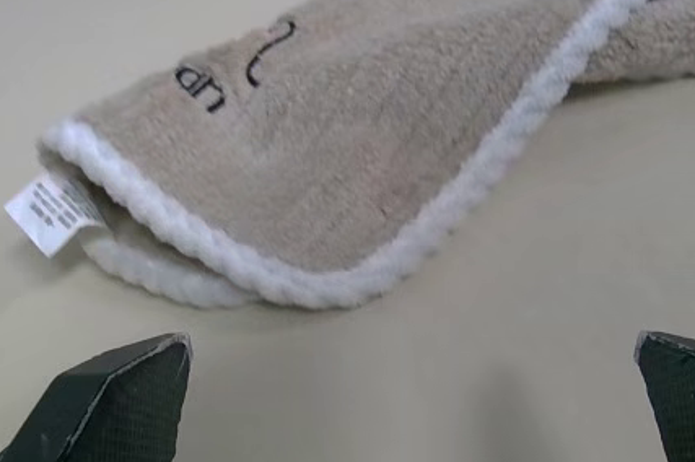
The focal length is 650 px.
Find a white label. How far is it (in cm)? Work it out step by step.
Location: (54, 209)
Edges: (28, 237), (87, 190)
Size in the image = √((87 − 28)² + (237 − 190)²) = 75 px
Real size ≈ 2.2 cm
Distance from the camera = focal length × real size / size in the image = 650 × 2.2 / 75 = 19.1 cm
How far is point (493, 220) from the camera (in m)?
0.174
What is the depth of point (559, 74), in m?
0.184
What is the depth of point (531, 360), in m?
0.150
